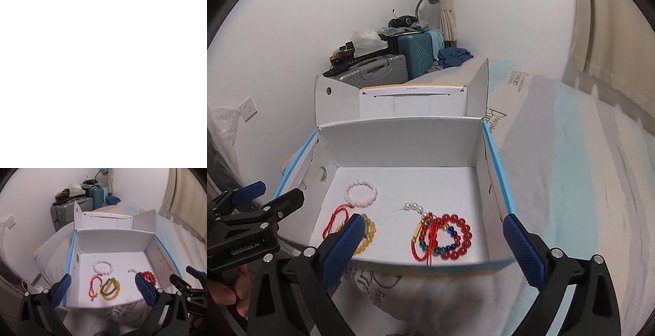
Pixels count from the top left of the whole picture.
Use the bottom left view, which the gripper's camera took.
Which one's further back, the spot at pixel (138,246) or the spot at pixel (104,202)?
Answer: The spot at pixel (104,202)
Can you tell how far the open white cardboard box located at (116,240) is from the camera?
Answer: 12.2 in
In this photo, does the spot at pixel (151,244) lie less than 9 in from the point the shot was taken from? (yes/no)
Answer: No
Range to the spot at pixel (168,239)?
Answer: 20.4 in
What's the range from the camera to the spot at pixel (96,222)?
Answer: 18.4 in
If I'm looking through this camera, how far away is the spot at pixel (48,287)?
Answer: 27.7 in
